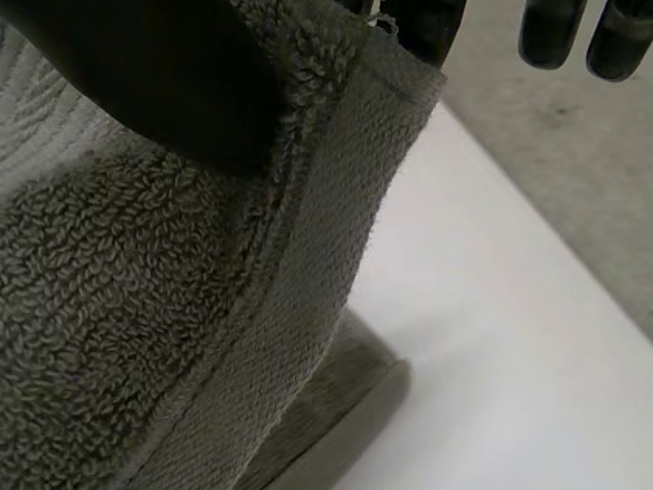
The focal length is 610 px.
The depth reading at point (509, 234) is 50.7cm.
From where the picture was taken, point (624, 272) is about 52.7cm away.
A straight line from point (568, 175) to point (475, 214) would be 11.8cm long.
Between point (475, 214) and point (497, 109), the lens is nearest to point (475, 214).
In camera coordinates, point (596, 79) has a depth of 52.0cm.
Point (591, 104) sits 52.6cm from the camera.
